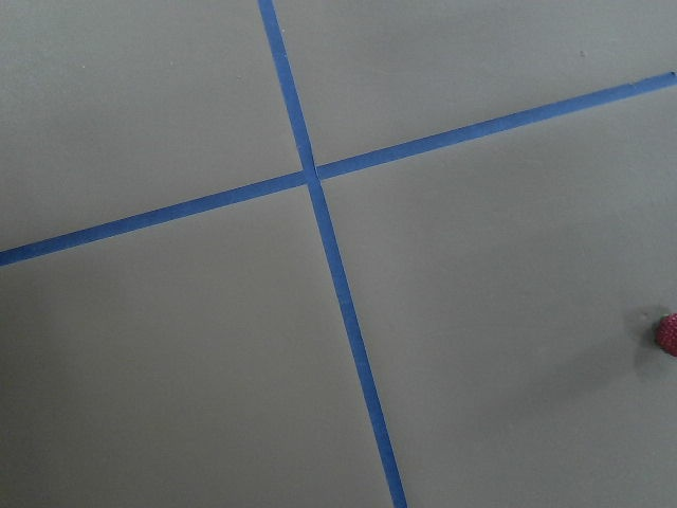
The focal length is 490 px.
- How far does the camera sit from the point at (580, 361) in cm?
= 35.3
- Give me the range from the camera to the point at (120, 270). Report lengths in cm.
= 34.7
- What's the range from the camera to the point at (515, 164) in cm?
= 34.6
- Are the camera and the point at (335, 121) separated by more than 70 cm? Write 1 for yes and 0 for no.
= 0
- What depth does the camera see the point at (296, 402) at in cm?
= 35.2
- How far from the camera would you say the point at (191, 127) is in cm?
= 34.3
